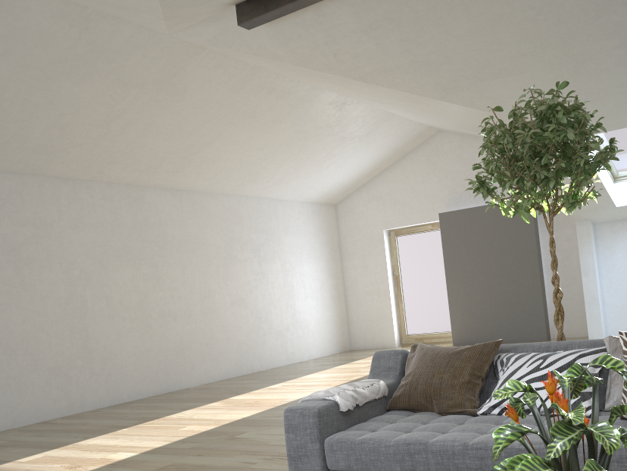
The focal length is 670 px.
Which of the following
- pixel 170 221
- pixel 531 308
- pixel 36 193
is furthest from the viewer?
pixel 531 308

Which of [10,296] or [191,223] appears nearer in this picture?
[10,296]

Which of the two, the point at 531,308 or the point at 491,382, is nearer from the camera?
the point at 491,382

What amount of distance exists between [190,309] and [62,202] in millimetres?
2294

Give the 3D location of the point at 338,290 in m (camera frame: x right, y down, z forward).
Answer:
(0.46, 1.04, 12.53)

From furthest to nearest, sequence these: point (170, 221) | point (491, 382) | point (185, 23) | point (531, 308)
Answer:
point (531, 308) → point (170, 221) → point (185, 23) → point (491, 382)

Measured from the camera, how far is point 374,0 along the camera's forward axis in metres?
5.90

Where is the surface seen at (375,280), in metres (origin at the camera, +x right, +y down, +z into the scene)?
(1.15, 0.82, 12.31)

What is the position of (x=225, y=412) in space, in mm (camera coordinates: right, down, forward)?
(-870, 1753, 6627)

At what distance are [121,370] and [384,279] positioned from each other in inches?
208

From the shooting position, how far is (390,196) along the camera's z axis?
12158 mm

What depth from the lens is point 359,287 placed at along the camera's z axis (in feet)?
41.1

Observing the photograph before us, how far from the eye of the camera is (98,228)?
8569 mm

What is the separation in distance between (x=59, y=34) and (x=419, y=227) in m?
7.29

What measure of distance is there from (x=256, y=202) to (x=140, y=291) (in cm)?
280

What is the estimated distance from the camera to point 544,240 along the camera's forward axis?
10458 mm

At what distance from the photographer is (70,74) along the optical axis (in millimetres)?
6712

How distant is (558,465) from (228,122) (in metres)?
7.64

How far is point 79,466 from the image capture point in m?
4.92

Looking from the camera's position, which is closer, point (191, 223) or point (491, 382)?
point (491, 382)

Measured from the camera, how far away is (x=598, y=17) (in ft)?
18.6

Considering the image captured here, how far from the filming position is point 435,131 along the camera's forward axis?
11.5 meters

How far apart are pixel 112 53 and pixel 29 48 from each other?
0.74 meters
